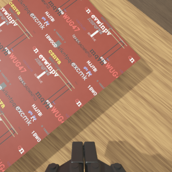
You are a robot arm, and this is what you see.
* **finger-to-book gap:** 3 in
